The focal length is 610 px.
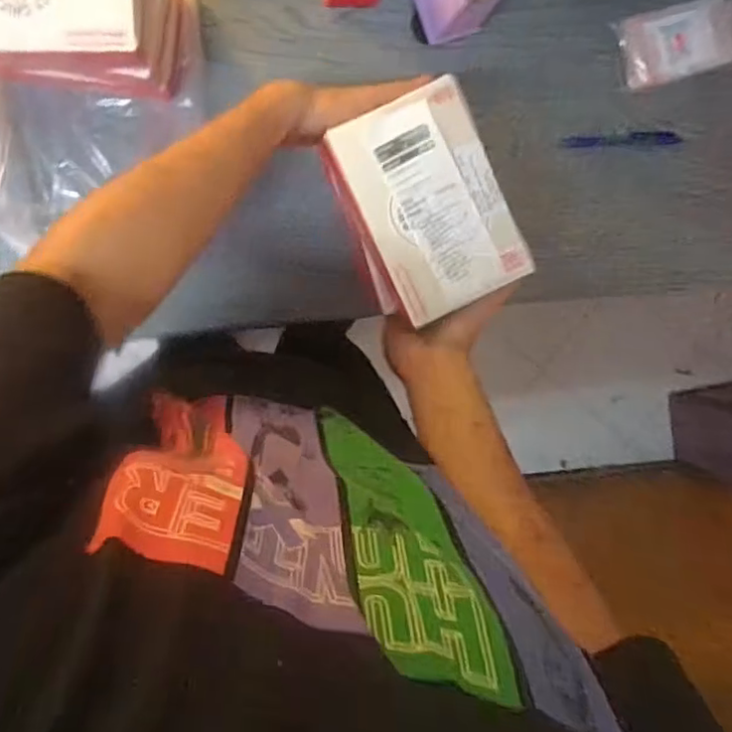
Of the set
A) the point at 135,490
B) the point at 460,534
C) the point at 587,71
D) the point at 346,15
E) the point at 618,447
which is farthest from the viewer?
the point at 618,447

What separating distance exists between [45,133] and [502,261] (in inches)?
18.14

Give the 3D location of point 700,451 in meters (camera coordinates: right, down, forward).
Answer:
(0.780, 0.183, 1.630)

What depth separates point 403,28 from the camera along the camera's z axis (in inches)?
24.75

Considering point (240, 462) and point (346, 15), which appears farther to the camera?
point (346, 15)

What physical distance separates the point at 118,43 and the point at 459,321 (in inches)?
13.77

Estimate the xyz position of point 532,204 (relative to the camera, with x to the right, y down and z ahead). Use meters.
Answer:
(0.192, -0.193, 0.722)

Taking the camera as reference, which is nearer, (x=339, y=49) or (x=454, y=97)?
(x=454, y=97)

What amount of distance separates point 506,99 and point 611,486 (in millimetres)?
1261

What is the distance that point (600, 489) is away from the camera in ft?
5.631

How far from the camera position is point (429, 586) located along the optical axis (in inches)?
11.39

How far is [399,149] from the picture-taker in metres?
0.462

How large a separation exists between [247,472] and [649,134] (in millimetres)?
625

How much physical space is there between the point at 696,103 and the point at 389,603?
25.88 inches

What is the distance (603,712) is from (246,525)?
0.510 ft

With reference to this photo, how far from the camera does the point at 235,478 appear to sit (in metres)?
0.278

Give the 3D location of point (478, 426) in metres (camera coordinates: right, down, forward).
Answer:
(0.084, 0.043, 0.506)

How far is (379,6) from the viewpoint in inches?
23.94

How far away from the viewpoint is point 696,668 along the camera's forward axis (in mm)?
1483

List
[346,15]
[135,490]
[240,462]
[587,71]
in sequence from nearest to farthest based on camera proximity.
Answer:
[135,490] → [240,462] → [346,15] → [587,71]

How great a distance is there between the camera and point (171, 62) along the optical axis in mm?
565

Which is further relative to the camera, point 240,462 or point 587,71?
point 587,71

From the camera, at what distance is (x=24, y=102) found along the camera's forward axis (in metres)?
0.529
